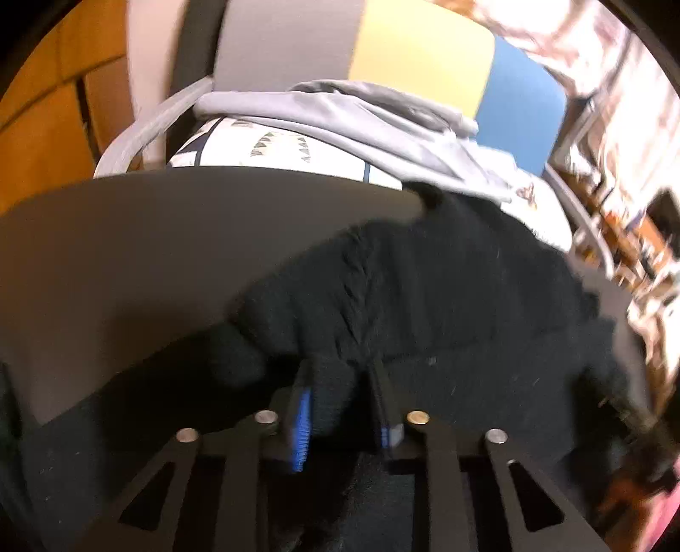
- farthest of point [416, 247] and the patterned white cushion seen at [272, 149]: the patterned white cushion seen at [272, 149]
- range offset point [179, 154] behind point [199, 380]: 10 in
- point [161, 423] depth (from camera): 4 in
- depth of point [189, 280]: 6 in
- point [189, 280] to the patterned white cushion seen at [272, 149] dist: 14 in
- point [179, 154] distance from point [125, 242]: 13 in
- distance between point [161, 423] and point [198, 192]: 8 in
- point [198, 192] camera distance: 8 in
